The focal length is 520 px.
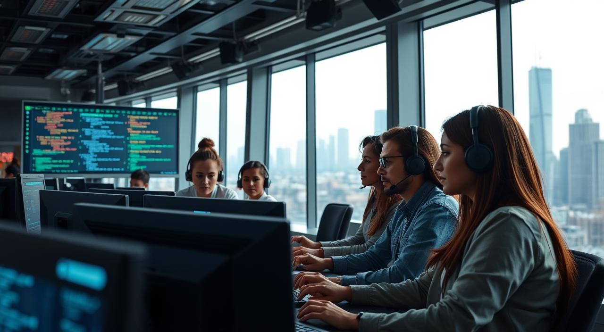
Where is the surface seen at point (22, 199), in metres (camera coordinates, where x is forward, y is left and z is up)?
(2.33, 1.26, -0.15)

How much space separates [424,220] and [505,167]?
0.54 meters

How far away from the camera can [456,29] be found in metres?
4.22

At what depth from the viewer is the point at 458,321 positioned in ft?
3.83

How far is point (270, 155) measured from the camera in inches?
248

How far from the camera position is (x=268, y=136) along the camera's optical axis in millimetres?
6332

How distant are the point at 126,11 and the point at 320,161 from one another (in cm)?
241

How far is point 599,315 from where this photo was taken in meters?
2.98

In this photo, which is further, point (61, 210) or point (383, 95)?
point (383, 95)

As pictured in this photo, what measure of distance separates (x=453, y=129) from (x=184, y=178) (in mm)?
6973

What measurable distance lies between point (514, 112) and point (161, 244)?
336 cm

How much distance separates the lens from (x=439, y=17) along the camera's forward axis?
424cm

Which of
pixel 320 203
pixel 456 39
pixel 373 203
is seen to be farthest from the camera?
pixel 320 203

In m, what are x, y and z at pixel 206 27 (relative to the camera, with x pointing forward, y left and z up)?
(5.34, 0.98, 1.43)

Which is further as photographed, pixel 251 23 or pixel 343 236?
pixel 251 23

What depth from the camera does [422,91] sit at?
448 cm

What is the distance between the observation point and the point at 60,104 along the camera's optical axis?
540 centimetres

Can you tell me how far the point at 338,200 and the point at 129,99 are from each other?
5798 millimetres

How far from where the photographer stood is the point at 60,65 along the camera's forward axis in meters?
7.51

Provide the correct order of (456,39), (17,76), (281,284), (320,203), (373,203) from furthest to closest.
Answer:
(17,76) → (320,203) → (456,39) → (373,203) → (281,284)

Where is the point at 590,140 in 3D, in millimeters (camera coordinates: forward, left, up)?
(3262, -1817, 162)

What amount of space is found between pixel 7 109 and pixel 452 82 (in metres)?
8.83
